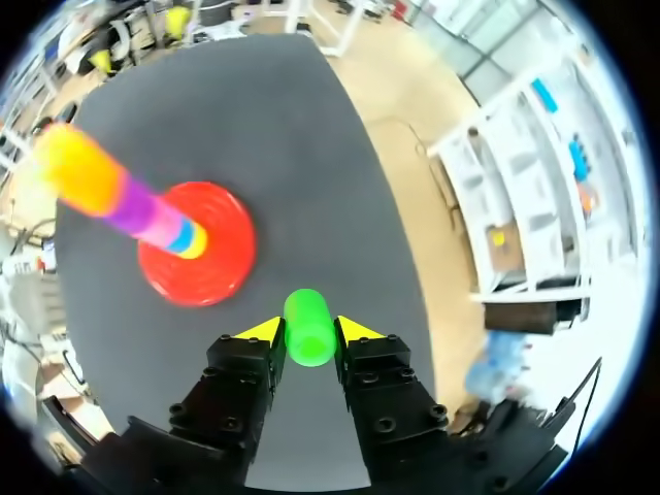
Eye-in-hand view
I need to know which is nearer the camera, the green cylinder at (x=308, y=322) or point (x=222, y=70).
The green cylinder at (x=308, y=322)
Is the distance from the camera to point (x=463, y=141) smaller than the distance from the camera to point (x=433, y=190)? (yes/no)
Yes
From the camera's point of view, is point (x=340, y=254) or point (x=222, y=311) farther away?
Point (x=340, y=254)
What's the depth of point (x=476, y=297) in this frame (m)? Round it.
1.22 meters
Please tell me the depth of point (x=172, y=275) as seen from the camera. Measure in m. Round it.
0.24 meters
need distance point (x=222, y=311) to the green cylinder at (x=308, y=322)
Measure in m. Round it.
0.22 meters
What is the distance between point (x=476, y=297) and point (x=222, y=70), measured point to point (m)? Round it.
1.79 meters
